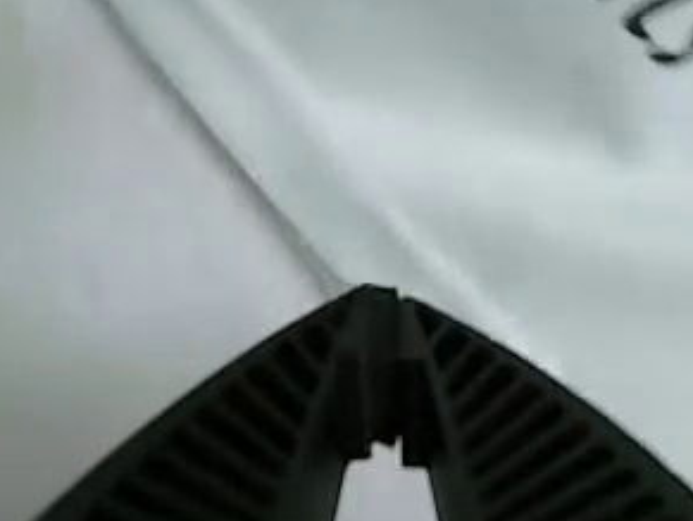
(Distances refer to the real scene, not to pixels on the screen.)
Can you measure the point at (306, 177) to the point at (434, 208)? About 23 mm.
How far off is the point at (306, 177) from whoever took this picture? About 185 mm.
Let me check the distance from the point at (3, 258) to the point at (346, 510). About 84 mm.
